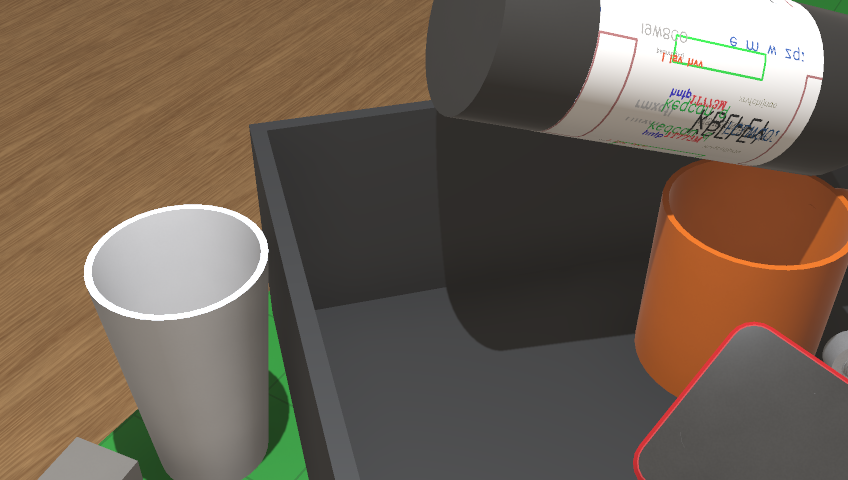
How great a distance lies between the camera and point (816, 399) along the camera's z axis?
333mm

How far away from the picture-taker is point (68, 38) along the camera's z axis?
2.715m

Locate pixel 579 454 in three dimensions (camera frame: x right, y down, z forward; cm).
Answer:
(7.2, 10.0, 45.2)

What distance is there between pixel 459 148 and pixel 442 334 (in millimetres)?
100

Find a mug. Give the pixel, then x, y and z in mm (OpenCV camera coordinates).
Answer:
[726, 286], at (133, 20, 427)

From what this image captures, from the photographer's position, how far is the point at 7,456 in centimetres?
157.7

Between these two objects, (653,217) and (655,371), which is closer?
(655,371)

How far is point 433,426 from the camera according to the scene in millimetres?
465

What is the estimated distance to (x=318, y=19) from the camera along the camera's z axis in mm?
2815

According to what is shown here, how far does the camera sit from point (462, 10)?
0.389m

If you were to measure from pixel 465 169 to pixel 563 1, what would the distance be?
0.147 meters

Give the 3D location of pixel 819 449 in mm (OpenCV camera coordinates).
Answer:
(133, 70, 327)

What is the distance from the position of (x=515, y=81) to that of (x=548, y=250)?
196 millimetres

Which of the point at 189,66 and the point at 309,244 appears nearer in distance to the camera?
the point at 309,244

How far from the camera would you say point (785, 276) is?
416mm

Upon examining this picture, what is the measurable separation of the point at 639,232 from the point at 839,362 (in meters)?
0.140

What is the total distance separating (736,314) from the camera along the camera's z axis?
434 millimetres

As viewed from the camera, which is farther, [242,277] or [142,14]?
[142,14]
